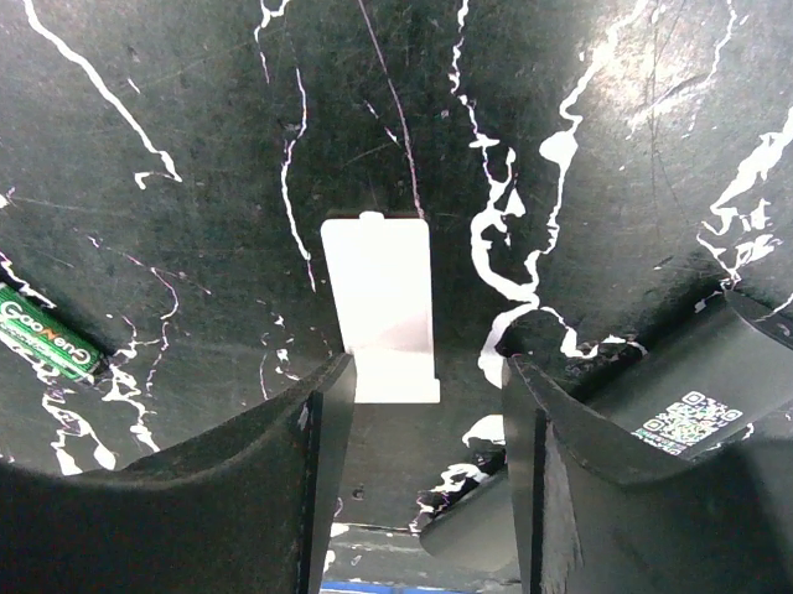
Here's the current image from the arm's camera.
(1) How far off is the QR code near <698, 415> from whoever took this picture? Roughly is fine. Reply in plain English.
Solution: The range from the camera to the QR code near <698, 415> is 14 centimetres.
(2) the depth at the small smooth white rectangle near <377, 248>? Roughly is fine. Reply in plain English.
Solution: The estimated depth of the small smooth white rectangle near <377, 248> from the camera is 12 centimetres.
